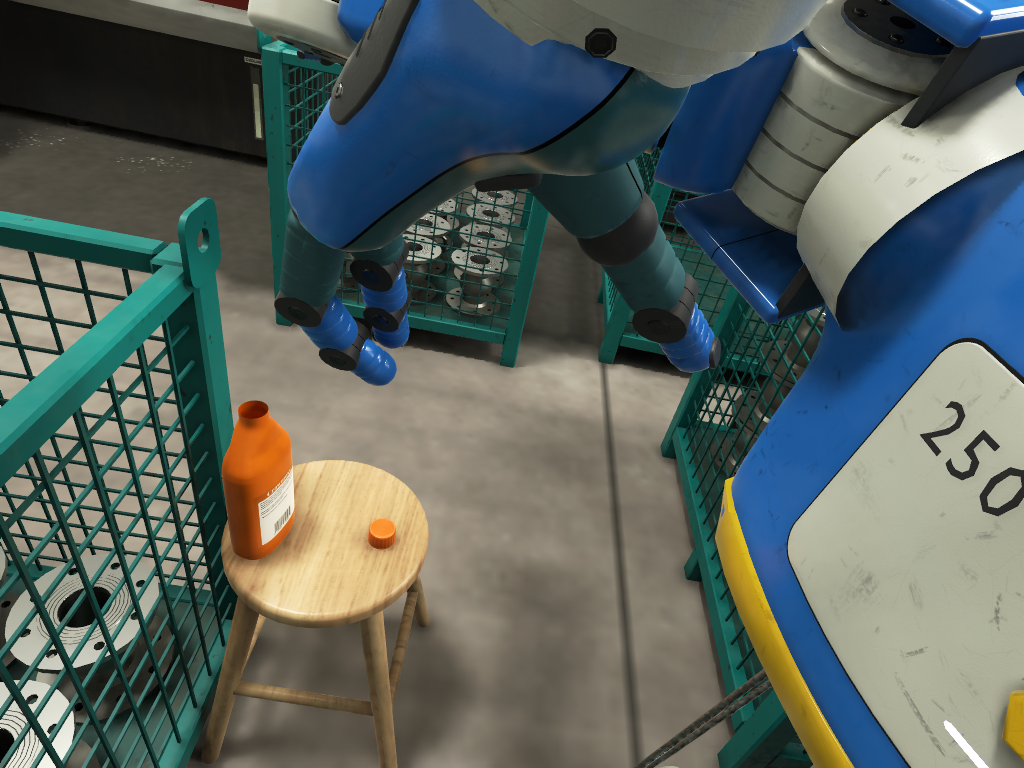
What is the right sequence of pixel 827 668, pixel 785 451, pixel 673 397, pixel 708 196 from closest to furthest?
pixel 827 668 < pixel 785 451 < pixel 708 196 < pixel 673 397

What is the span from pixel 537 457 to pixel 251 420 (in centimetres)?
112.1

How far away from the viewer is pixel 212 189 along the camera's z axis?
2.780 meters

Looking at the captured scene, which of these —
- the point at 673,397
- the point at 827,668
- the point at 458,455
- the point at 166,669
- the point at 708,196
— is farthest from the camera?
the point at 673,397

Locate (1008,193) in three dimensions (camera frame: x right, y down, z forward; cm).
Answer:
(19.4, -7.5, 24.2)

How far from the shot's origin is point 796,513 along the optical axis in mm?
316

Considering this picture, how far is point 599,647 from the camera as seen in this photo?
4.383ft

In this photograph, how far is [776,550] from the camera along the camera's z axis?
0.323 meters

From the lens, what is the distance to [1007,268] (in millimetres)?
236

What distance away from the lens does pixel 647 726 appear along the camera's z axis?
1.219 meters

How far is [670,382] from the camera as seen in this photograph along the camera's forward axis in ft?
7.247

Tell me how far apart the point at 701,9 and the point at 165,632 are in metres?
1.253

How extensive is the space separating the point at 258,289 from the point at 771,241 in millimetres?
2118

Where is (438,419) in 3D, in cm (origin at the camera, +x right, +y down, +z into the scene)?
(-21.7, 10.5, 182.7)

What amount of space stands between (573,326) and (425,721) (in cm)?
156.0

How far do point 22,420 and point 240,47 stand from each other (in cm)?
284.3

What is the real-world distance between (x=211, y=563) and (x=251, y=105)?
2.613m

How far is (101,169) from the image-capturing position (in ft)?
8.980

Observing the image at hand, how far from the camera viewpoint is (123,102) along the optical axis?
292.9 centimetres

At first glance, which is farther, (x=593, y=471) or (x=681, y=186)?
(x=593, y=471)

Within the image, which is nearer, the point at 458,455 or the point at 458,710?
the point at 458,710

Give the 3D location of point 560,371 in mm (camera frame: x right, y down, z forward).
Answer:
(168, -43, 2139)

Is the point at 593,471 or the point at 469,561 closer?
the point at 469,561
